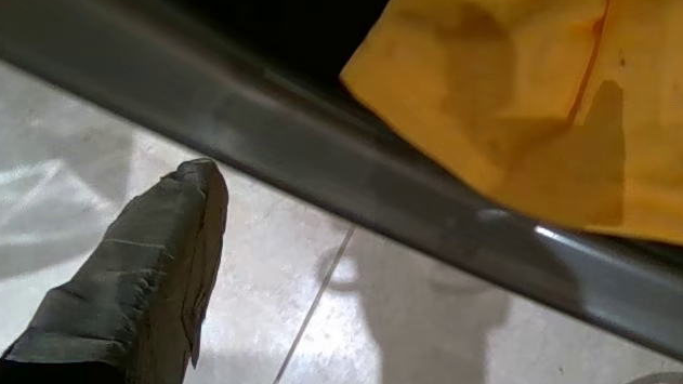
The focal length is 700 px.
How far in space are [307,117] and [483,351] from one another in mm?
377

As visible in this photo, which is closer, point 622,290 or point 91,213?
point 622,290

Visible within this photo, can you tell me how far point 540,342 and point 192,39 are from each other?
17.56 inches

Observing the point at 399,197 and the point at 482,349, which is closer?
the point at 399,197

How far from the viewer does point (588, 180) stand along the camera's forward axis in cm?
20.3

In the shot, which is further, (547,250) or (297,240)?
(297,240)

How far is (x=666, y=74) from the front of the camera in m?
0.192

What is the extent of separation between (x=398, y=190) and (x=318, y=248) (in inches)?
11.86

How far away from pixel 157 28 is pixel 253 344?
389 millimetres

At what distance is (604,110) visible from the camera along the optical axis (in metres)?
0.198

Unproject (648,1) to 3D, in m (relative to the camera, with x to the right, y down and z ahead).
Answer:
(0.088, -0.055, 0.191)

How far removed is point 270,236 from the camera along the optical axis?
1.938 ft

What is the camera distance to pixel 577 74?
0.194 meters

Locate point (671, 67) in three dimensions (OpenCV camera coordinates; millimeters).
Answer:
(95, -36, 192)

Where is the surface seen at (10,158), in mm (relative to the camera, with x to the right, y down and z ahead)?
(-260, -26, 590)

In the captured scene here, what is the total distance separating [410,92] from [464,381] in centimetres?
44.3

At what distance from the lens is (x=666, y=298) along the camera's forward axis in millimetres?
280

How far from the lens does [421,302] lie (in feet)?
1.941

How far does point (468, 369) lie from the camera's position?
1.942 feet

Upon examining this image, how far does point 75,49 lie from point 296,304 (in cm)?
37.4

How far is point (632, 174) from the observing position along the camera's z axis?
0.200m
